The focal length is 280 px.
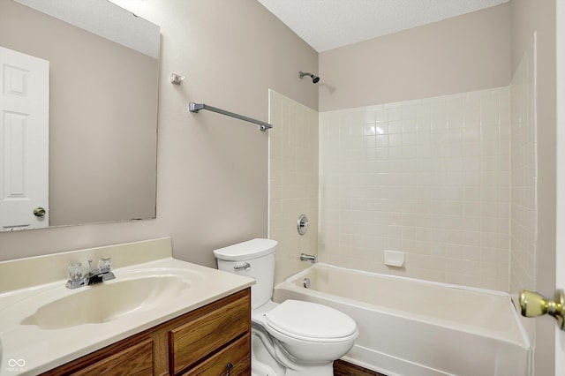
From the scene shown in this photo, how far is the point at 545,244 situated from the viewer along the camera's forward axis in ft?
3.63

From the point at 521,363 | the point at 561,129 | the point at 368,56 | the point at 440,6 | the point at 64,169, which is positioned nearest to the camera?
the point at 561,129

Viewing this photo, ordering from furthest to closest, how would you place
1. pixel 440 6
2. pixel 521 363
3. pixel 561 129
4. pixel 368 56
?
1. pixel 368 56
2. pixel 440 6
3. pixel 521 363
4. pixel 561 129

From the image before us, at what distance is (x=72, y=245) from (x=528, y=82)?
222 cm

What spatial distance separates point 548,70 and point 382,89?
142 cm

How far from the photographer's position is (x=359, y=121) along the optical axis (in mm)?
2521

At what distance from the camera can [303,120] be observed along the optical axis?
2.46m

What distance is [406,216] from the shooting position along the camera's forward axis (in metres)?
2.32

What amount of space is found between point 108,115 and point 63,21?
13.7 inches

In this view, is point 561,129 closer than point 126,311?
Yes

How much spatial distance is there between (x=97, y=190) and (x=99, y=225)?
5.6 inches

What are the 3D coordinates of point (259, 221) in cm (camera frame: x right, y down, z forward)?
(-16, 24, 196)

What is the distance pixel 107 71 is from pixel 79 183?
1.54ft

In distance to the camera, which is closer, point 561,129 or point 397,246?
point 561,129

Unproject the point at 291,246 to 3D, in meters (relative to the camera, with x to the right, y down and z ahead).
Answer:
(0.08, 0.48, 2.29)

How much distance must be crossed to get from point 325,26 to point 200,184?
1.66 metres

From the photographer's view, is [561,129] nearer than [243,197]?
Yes

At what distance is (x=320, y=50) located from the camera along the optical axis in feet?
8.82

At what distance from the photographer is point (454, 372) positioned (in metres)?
1.58

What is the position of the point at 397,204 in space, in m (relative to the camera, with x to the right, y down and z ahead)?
(0.96, 0.14, 2.36)

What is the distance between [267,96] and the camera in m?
2.04

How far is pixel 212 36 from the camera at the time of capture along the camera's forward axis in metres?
1.61

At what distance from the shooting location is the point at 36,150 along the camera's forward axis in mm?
980
